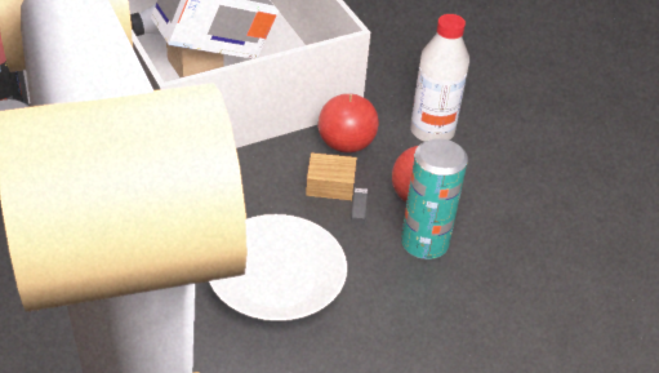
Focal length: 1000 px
**Question:** Find the depth of the box at 213,14. Measure in m. Reply in plain English.
**Answer:** Close to 1.181m.

**Question:** Is the bottle at 441,81 more remote from the camera than the spot at pixel 16,262? Write 1 for yes and 0 for no.
**Answer:** 1

**Question:** Where along the depth axis is the plate at 285,270, counting from the camera (m)? Reply in plain English.
**Answer:** The depth is 1.065m.

**Question:** What distance is the can at 433,198 from the camera at (m)? Reply in plain English.
**Answer:** Maybe 1.025m.

**Question:** What's the spatial distance between the box at 213,14 and the plate at 285,270 (m)? Reply in plain English.
**Answer:** Roughly 0.325m.

**Question:** What's the camera's distance to the spot at pixel 245,127 (m)? Reply in plain English.
**Answer:** Depth: 1.190m.

**Question:** How far back from the lens is the spot at pixel 446,218 (m)? Reply in plain English.
**Answer:** I'd estimate 1.051m.

**Question:** In three-dimensional space, how far apart are the bottle at 441,81 and the spot at pixel 321,248 (m)? Reply in plain English.
**Answer:** It's about 0.249m.

